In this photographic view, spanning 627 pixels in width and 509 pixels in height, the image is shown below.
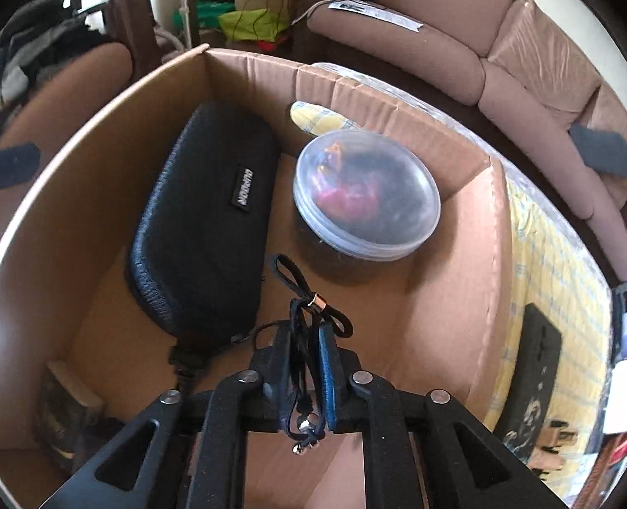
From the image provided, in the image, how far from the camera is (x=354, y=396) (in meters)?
0.069

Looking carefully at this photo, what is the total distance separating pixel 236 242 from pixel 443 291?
0.113 metres

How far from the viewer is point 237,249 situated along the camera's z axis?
13.6 centimetres

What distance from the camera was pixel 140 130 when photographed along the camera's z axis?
122 mm

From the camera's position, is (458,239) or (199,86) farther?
(199,86)

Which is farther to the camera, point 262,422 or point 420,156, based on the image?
point 420,156

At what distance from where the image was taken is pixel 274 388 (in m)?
0.069

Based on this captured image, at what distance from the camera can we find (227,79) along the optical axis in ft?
0.471

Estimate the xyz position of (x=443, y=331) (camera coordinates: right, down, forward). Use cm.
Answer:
(5.9, 3.4, 10.0)

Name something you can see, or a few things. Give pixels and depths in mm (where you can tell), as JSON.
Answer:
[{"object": "brown cardboard box", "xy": [104, 161], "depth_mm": 107}, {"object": "clear smooth plastic tub", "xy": [368, 203]}, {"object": "black textured fabric-look case", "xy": [203, 235], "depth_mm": 122}, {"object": "thin dark cord strap", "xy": [310, 314]}]

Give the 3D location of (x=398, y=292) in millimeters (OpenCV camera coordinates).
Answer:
(56, 25, 160)

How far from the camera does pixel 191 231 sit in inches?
4.59

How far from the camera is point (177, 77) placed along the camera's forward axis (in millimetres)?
123

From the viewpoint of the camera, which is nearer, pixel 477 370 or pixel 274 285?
pixel 477 370

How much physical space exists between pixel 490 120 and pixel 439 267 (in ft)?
2.521

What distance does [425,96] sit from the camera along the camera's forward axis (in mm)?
625

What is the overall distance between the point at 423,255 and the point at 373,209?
0.060 metres

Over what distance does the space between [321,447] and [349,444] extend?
1.8 cm
